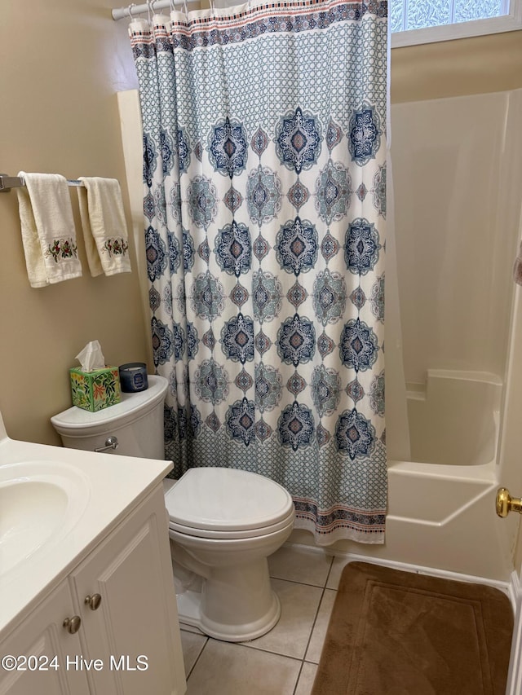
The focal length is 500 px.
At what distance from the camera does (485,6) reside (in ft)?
7.35

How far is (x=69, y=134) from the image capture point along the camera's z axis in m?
1.64

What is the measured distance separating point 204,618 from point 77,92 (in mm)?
1839

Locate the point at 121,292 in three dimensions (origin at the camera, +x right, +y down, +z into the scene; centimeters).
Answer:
(-54, -21, 194)

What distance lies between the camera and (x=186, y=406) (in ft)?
6.87

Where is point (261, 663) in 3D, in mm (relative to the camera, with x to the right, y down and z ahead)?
(1, 1009, 1605)

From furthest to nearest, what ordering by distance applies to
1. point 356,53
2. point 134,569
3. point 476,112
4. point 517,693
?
point 476,112
point 356,53
point 134,569
point 517,693

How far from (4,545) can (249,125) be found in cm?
144

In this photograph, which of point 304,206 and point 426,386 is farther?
point 426,386

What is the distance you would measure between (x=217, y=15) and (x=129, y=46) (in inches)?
17.1

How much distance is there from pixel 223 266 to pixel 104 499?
1.03m

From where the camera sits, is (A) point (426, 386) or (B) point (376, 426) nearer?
(B) point (376, 426)

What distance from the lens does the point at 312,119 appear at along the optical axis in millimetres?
1651

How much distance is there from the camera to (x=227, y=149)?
5.84 feet

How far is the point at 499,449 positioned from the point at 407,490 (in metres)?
0.36

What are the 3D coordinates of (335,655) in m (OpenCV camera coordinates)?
(0.24, 0.98, 1.60)

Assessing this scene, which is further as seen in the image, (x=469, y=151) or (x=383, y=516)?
(x=469, y=151)

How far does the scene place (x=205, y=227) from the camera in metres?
1.88

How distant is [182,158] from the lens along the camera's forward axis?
1.83 meters

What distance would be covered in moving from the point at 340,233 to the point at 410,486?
958 mm

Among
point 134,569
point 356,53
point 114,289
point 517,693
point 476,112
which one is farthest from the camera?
point 476,112

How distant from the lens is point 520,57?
2188 mm

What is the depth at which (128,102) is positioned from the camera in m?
1.86
